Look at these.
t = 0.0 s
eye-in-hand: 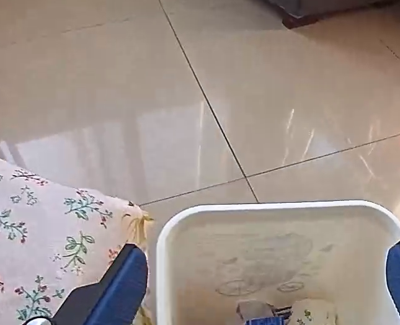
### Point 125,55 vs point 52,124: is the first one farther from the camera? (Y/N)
Y

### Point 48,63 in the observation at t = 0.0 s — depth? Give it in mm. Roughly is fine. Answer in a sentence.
It's 856 mm away.

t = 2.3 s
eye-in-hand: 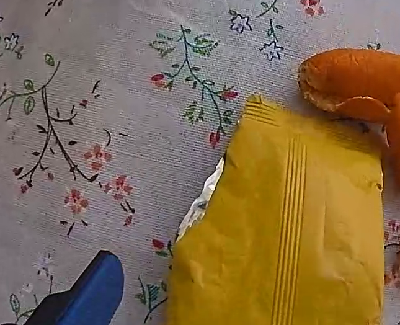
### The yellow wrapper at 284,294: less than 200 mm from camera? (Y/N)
Y

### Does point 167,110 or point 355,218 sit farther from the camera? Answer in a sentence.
Point 167,110 is further away.

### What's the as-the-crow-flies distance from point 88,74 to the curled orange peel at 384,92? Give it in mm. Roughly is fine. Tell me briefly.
About 119 mm apart.

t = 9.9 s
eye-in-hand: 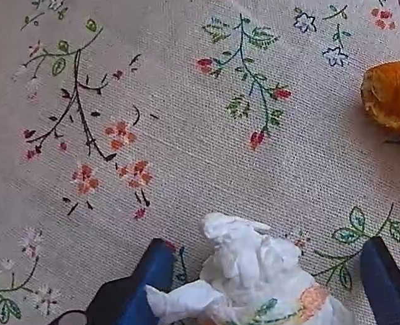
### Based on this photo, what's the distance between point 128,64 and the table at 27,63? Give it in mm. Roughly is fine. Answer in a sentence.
It comes to 46 mm.

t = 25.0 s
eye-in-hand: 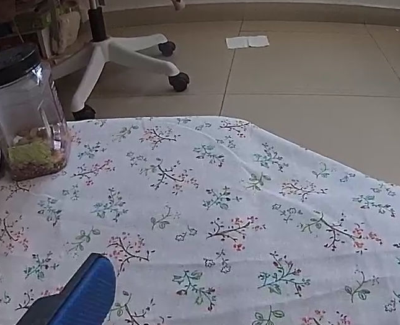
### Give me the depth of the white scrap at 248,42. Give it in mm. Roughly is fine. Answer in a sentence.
That's 1472 mm.

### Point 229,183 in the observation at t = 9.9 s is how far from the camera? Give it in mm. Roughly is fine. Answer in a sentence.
I'd estimate 124 mm.

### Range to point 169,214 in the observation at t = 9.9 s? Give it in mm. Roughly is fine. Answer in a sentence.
Point 169,214 in the observation at t = 9.9 s sits about 123 mm away.

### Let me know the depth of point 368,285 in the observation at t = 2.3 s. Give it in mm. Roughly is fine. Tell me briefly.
Looks like 109 mm.

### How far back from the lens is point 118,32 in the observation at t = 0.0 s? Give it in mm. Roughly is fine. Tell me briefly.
About 935 mm.

